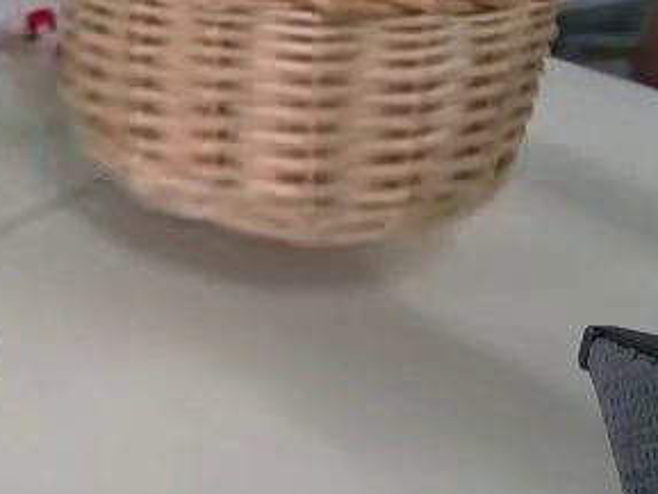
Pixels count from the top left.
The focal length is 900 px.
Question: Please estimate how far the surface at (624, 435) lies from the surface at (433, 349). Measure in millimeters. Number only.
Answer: 242

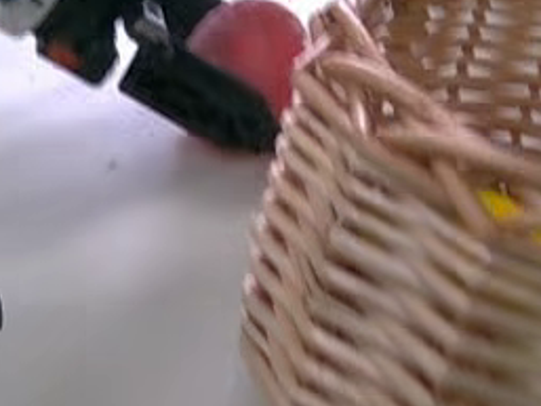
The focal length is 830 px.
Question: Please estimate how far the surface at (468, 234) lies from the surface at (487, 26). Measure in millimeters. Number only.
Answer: 158

